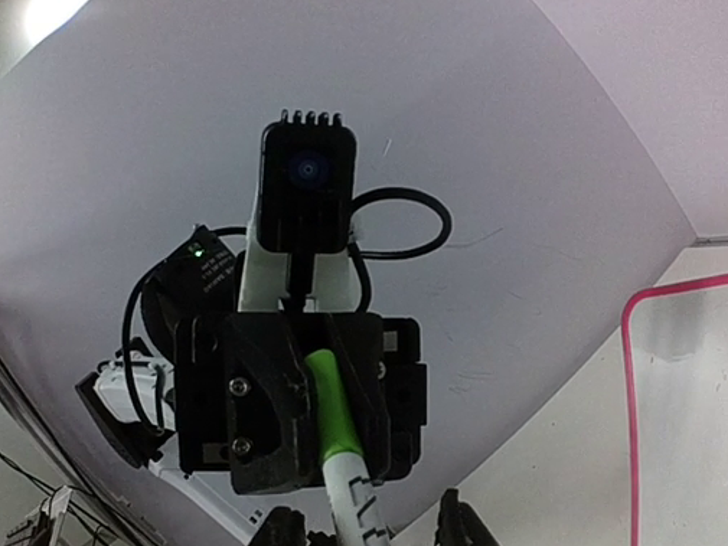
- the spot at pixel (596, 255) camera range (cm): 76.0
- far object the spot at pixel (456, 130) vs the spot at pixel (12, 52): spot at pixel (12, 52)
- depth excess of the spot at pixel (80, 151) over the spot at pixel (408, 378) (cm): 43.0
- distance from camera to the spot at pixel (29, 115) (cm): 61.9
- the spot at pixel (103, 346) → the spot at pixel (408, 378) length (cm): 59.3
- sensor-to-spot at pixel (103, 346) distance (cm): 64.3
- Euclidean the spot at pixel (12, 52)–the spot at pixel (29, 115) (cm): 99.8
